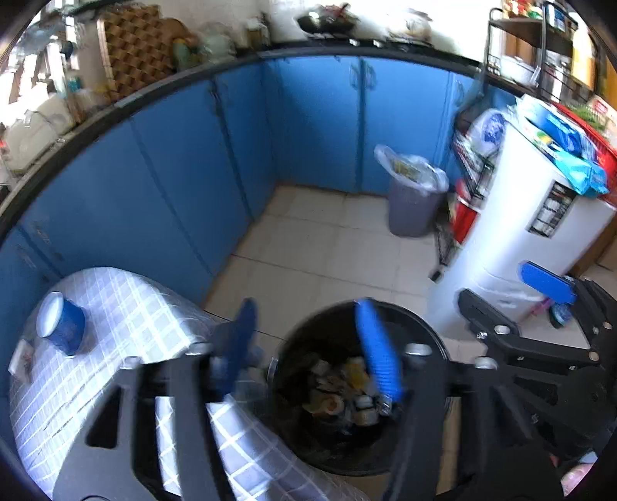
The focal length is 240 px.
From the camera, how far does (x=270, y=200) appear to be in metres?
1.28

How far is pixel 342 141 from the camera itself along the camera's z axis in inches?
40.33

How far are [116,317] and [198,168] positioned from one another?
1.996 feet

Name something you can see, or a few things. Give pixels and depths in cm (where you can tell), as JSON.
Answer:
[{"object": "checked-cloth table", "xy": [127, 305], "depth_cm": 22.5}, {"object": "blue paper cup", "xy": [64, 328]}, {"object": "black round trash bin", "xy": [432, 339], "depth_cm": 24.7}]

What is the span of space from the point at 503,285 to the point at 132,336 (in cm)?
74.5

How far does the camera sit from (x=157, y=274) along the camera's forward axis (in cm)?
61.2

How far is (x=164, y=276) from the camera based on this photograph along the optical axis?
0.64m

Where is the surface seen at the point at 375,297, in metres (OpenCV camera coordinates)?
(0.259, 0.186, 0.868)

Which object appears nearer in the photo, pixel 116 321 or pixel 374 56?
pixel 116 321

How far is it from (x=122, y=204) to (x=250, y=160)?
2.122 feet

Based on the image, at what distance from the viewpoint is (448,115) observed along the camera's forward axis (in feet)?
2.47

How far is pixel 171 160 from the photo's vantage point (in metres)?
0.57

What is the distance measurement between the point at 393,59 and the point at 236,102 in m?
0.64

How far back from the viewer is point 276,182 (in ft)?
4.28

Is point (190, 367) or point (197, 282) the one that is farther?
point (197, 282)

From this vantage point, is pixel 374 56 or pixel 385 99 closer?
pixel 374 56

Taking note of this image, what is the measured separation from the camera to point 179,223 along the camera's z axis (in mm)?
672

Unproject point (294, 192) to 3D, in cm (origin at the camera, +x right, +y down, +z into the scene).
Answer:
(-7.5, -31.2, 131.2)
